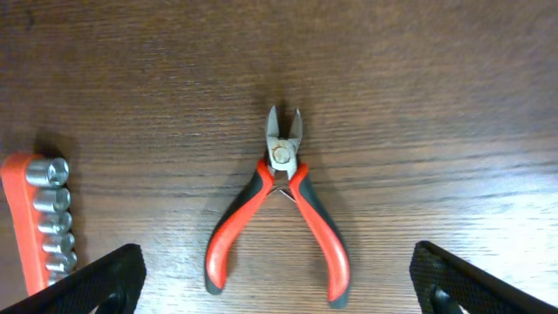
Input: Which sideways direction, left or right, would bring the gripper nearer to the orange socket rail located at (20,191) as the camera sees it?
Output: left
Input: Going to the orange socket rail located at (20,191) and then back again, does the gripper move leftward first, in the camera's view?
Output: yes
